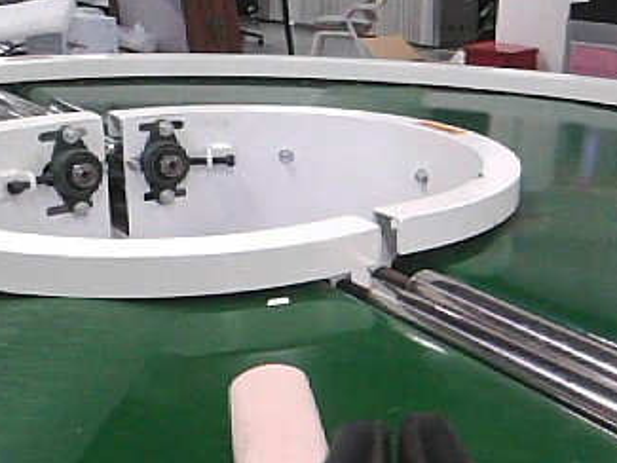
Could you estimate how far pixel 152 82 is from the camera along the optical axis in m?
1.732

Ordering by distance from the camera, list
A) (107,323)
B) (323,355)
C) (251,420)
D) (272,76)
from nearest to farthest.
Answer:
(251,420) < (323,355) < (107,323) < (272,76)

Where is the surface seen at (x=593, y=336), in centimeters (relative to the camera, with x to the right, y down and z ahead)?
(19.4, 7.2, 62.9)

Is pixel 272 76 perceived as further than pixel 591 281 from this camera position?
Yes

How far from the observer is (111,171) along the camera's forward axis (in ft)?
3.839

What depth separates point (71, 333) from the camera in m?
0.635

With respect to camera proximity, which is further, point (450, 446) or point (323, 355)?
point (323, 355)

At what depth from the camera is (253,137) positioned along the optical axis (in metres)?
1.226

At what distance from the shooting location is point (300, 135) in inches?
47.98

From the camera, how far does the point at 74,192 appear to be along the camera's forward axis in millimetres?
1125

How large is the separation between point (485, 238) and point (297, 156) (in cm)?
42.9

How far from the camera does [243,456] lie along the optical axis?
0.392m

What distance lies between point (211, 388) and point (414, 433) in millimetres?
459

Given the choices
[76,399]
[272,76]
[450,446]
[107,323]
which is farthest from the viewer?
[272,76]

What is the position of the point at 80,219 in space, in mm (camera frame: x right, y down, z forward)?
(-270, -14, 1153)

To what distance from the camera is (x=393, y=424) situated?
20.25 inches

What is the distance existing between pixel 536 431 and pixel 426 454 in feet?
1.396

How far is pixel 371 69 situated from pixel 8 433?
1328 mm

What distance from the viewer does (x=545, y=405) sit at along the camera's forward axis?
53.3 cm

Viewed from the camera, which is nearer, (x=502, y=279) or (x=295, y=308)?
(x=295, y=308)

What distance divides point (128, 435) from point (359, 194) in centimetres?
71.3

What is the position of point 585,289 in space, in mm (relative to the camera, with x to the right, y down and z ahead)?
(215, 45, 717)

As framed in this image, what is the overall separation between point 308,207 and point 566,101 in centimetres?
57.0
